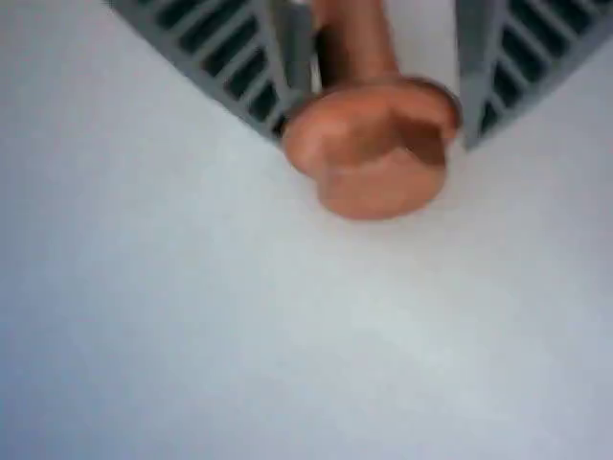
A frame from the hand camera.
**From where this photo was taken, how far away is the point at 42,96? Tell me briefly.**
The point at 42,96 has a depth from the camera of 4.8 in.

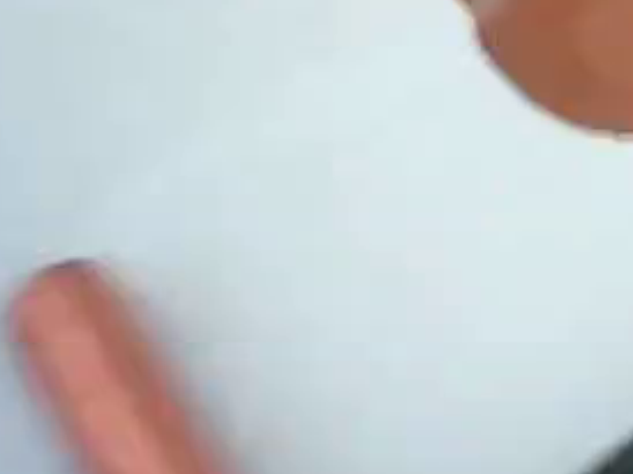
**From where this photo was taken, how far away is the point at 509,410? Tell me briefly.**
The point at 509,410 has a depth from the camera of 9.2 in.

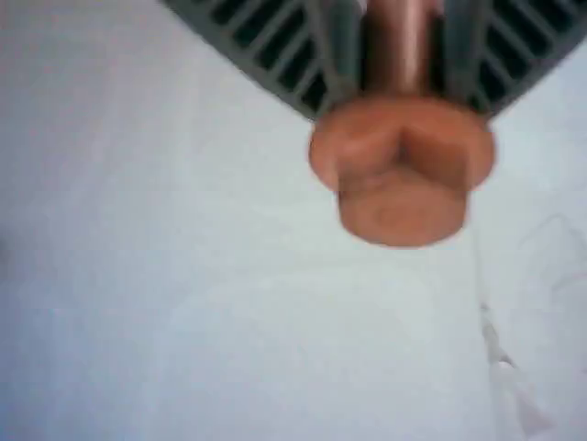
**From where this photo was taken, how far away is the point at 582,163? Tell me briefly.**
The point at 582,163 has a depth from the camera of 7.6 in.

